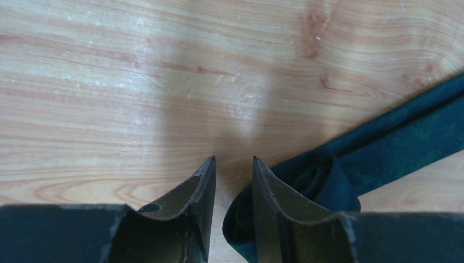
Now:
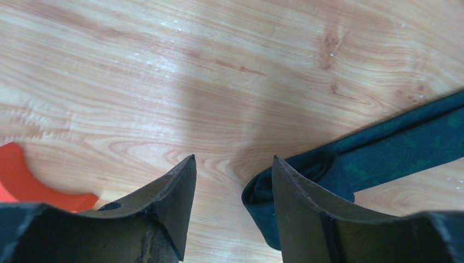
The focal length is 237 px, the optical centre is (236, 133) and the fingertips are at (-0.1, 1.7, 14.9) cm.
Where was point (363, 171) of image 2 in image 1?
[366, 174]
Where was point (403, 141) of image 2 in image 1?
[413, 134]
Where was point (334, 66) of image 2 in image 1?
[322, 53]
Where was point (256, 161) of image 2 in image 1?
[235, 182]
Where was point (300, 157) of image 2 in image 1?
[289, 162]
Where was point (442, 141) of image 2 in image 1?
[458, 129]
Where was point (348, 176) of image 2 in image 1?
[350, 181]
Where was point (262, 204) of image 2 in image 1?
[248, 240]
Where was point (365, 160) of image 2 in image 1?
[369, 161]
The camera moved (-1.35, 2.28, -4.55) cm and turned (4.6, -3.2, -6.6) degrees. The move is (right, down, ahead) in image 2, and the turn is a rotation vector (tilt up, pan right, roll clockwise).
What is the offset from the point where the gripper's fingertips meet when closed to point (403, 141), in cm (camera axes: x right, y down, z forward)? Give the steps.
Same point in image 1: (413, 134)
Lens distortion: small
Corrected for the turn = (413, 134) rotated by (-4.6, 3.2, 6.6) degrees = (433, 176)
Disparity in y = 176 - 141 = 35 px
Pixels from centre = 176 - 133 = 43 px
Depth = (focal length × move down - pixels from centre × move ahead) / disparity = (237 × 2.28 - 43 × (-4.55)) / 35 = (540.36 - (-195.65)) / 35 = 736.01 / 35 = 21.0 cm
Right of the camera ≈ 15.0 cm
Down from the camera ≈ 0.7 cm
From the fingertips = (right, down, depth) - fingertips = (15.0, 0.7, 21.0) - (-0.1, 1.7, 14.9) = (15.1, -1.0, 6.1) cm
Between the fingers? no
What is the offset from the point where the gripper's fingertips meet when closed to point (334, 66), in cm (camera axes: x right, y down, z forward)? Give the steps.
Same point in image 1: (322, 53)
Lens distortion: small
Corrected for the turn = (322, 53) rotated by (-4.6, 3.2, 6.6) degrees = (343, 83)
Disparity in y = 83 - 66 = 17 px
Pixels from centre = 83 - 133 = -50 px
Depth = (focal length × move down - pixels from centre × move ahead) / disparity = (237 × 2.28 - (-50) × (-4.55)) / 17 = (540.36 - 227.5) / 17 = 312.86 / 17 = 18.4 cm
Right of the camera = (x - centre x) × depth / focal length = (334 - 236) × 18.4 / 237 = 7.6 cm
Down from the camera = (y - centre y) × depth / focal length = (66 - 133) × 18.4 / 237 = -5.2 cm
From the fingertips = (right, down, depth) - fingertips = (7.6, -5.2, 18.4) - (-0.1, 1.7, 14.9) = (7.7, -6.9, 3.5) cm
Between the fingers? no
